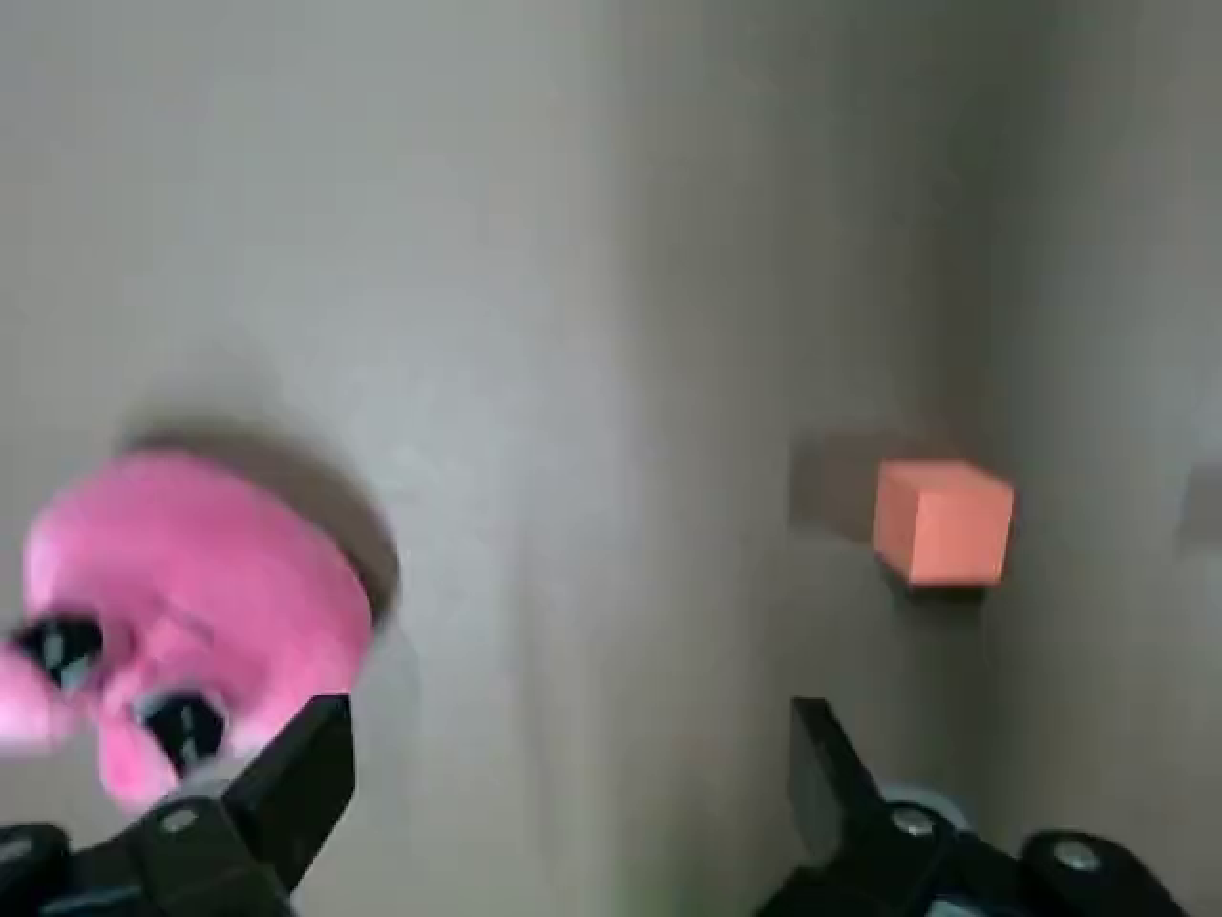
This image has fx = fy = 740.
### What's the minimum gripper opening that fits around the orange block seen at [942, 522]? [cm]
8.6 cm

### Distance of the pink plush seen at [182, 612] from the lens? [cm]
37.7 cm

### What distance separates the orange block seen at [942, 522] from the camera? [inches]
18.0 in

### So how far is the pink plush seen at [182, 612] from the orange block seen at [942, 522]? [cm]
43.3 cm

